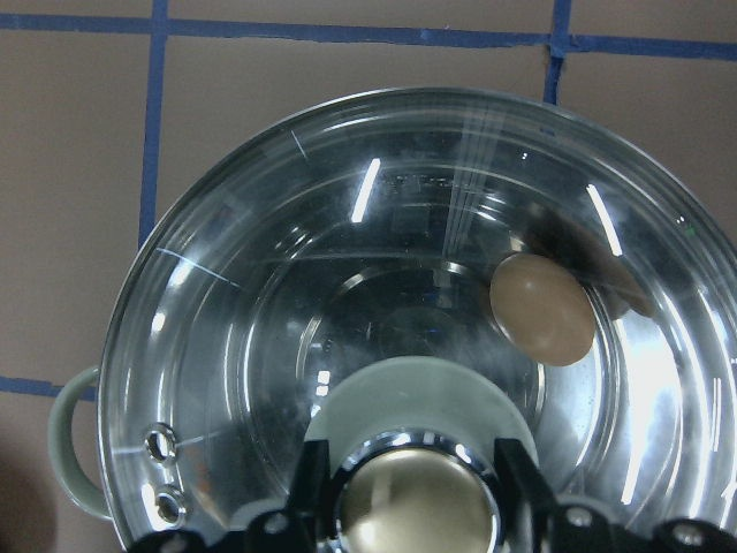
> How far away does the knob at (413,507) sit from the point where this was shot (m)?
It's about 0.133 m away.
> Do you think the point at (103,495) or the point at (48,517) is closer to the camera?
The point at (103,495) is in front.
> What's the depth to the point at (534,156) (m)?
0.203 m, roughly.
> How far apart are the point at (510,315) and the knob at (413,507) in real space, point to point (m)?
Best guess: 0.139 m.
